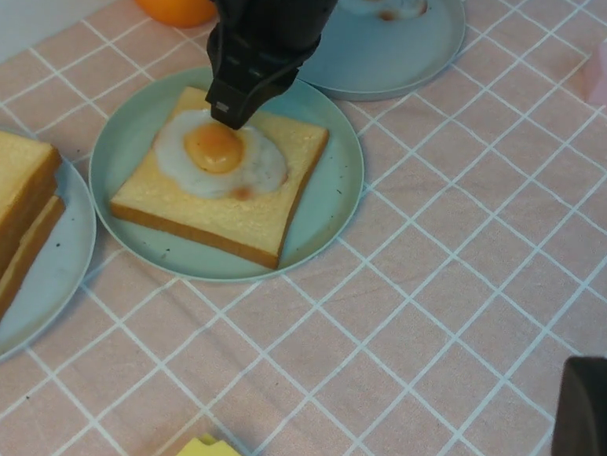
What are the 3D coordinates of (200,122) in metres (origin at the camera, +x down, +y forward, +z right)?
(-0.075, 0.510, -0.073)

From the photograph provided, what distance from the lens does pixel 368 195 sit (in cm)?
54.0

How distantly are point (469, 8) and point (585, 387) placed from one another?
2.073ft

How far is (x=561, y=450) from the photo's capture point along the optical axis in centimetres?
11.2

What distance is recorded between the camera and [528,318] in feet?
1.602

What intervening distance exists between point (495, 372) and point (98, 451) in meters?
0.252

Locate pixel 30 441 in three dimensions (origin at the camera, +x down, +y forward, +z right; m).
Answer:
(0.123, 0.421, -0.157)

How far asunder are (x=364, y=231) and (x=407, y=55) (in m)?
0.193

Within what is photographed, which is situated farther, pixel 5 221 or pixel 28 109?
pixel 28 109

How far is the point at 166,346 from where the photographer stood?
0.460 metres

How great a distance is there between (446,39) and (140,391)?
1.337 ft

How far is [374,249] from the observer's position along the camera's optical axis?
513 millimetres

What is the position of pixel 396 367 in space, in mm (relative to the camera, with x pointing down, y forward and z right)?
(92, 462, 61)

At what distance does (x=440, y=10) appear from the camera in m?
0.662

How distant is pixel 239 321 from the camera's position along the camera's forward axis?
472 millimetres

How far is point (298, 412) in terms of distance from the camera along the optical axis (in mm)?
440

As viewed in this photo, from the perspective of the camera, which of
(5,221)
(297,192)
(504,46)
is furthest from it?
(504,46)

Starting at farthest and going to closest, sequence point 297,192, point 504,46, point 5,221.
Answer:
point 504,46 > point 297,192 > point 5,221

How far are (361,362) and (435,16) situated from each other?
35.7cm

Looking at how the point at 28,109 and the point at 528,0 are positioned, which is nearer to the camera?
the point at 28,109

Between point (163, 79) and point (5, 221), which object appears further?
point (163, 79)

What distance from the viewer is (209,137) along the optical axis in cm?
49.7

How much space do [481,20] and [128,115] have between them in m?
0.343
